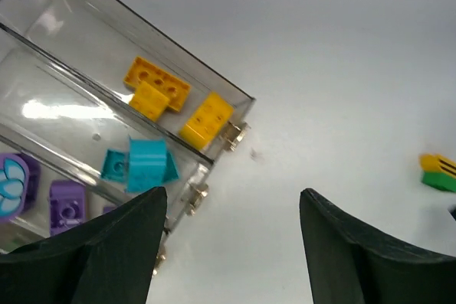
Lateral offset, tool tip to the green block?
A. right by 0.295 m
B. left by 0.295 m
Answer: A
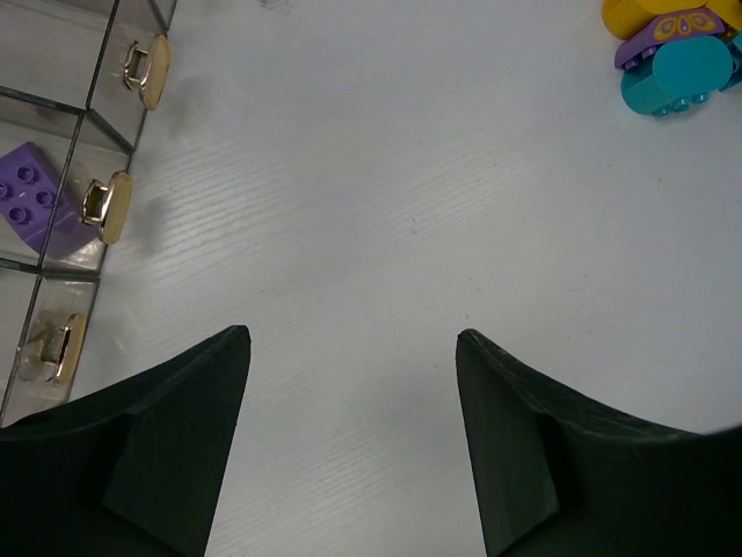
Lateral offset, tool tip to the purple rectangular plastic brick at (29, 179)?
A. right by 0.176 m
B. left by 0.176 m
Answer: B
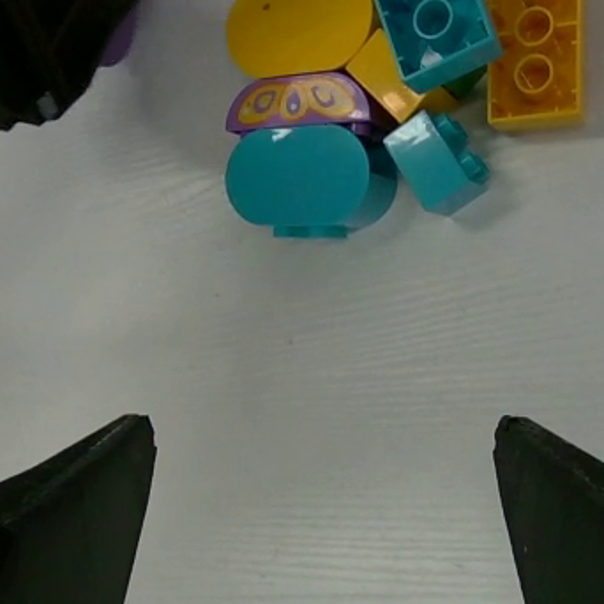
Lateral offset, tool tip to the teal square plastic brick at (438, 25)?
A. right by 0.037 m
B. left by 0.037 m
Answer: A
